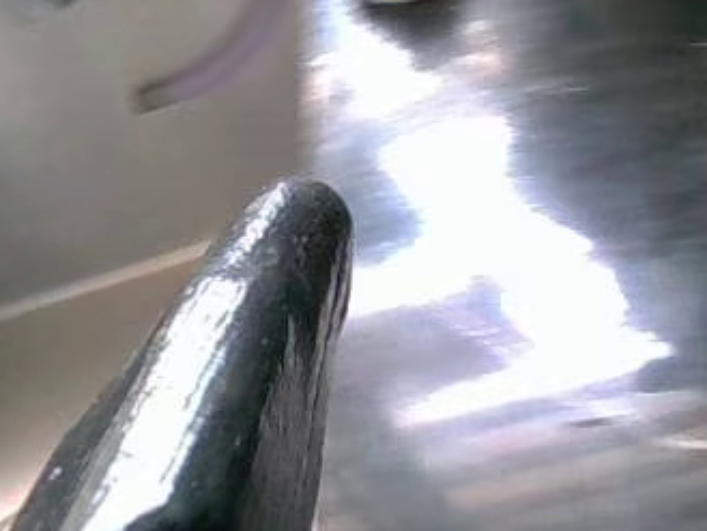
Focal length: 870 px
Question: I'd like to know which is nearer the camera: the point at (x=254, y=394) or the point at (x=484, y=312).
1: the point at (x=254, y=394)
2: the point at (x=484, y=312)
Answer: 1: the point at (x=254, y=394)

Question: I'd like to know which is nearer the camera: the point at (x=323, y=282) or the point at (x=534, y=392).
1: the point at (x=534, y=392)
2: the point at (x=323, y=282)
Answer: 2: the point at (x=323, y=282)

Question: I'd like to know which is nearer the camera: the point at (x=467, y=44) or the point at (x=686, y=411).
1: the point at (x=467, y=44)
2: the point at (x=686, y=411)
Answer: 2: the point at (x=686, y=411)

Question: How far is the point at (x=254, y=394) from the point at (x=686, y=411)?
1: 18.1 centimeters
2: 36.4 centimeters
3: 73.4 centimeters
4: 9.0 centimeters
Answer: 4: 9.0 centimeters

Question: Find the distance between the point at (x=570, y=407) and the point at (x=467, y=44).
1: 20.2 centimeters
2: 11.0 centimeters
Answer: 2: 11.0 centimeters

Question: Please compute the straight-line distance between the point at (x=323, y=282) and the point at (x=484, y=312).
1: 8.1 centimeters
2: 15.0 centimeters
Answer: 1: 8.1 centimeters

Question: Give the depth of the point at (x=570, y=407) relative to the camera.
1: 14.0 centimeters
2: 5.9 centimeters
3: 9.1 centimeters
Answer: 1: 14.0 centimeters

